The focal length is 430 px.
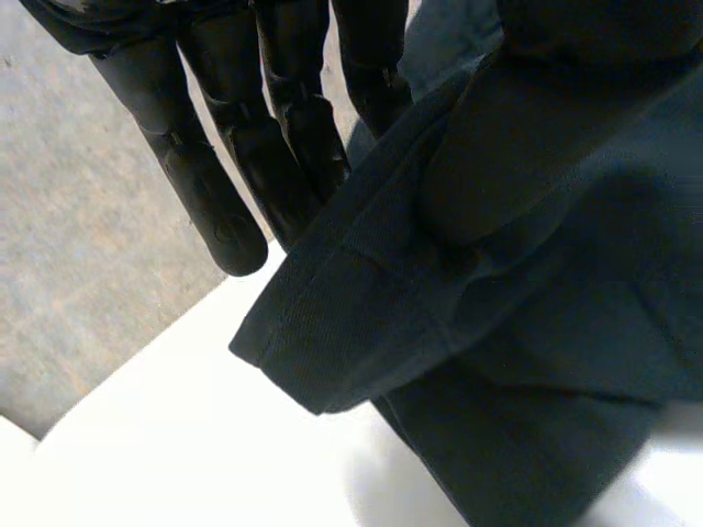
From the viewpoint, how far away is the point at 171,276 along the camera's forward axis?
0.636m

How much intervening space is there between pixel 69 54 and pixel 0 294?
1.055 feet

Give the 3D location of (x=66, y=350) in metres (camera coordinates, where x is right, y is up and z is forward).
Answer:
(-0.402, -0.118, 0.601)

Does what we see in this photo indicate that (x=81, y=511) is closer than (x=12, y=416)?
Yes

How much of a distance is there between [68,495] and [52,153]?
0.407m

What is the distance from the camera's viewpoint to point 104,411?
0.533m

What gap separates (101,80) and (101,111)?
38 mm

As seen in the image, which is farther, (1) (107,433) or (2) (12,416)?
(2) (12,416)

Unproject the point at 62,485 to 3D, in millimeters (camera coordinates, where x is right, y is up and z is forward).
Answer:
(-301, -227, 443)

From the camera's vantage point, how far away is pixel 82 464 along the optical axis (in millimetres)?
452

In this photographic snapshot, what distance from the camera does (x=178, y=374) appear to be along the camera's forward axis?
1.600 feet

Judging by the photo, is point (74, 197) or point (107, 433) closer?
point (107, 433)

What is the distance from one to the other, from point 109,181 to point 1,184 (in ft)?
0.391

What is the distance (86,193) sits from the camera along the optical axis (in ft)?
1.876

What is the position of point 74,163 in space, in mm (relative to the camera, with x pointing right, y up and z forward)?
(-364, 137, 560)

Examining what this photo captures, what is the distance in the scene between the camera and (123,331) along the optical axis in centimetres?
62.5

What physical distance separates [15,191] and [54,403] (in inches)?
11.70

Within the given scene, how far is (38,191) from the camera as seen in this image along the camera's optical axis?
55.1 centimetres

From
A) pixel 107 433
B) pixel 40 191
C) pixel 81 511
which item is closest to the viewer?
pixel 81 511

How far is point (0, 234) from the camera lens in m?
0.545

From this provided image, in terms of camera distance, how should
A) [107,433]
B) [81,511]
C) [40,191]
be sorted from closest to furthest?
[81,511], [107,433], [40,191]

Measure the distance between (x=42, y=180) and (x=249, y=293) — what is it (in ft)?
0.995

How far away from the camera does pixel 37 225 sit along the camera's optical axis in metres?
0.558
